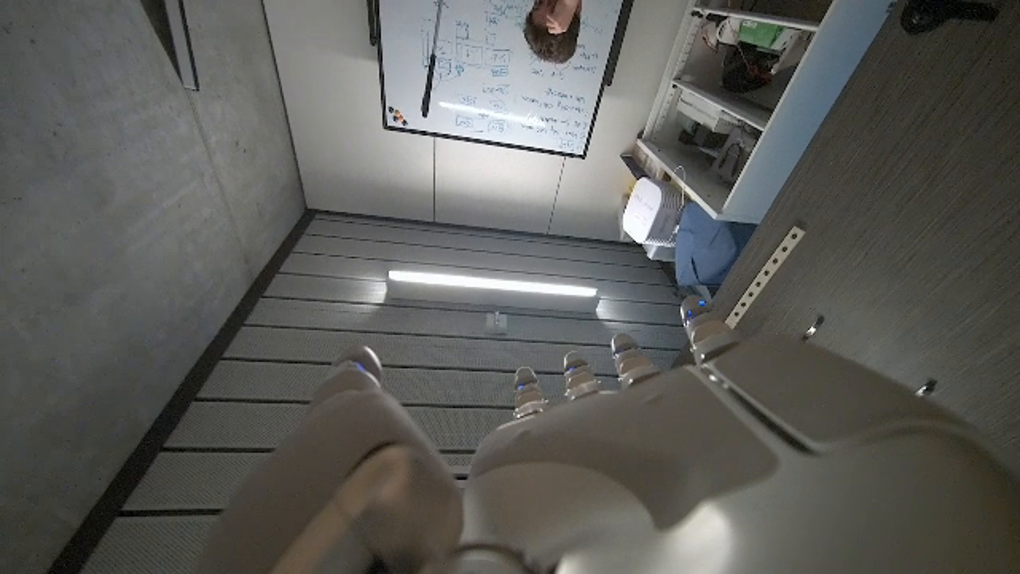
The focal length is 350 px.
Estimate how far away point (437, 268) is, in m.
2.29
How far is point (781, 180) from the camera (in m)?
1.50
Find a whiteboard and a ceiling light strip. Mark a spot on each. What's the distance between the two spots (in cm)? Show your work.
Whiteboard: pixel (483, 72), depth ≈ 188.1 cm
Ceiling light strip: pixel (490, 286), depth ≈ 206.0 cm
Gap across the image ≈ 103.7 cm
Depth gap = 206.0 − 188.1 = 17.9 cm
Distance = √(gap across the image² + depth gap²) = √(103.7² + 17.9²) = 105.2 cm
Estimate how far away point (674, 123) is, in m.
2.18
